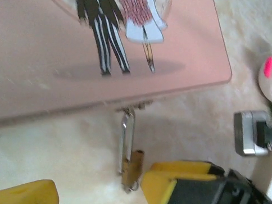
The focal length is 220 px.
gripper tip distance to the pink tin near (x=40, y=49) = 0.096 metres
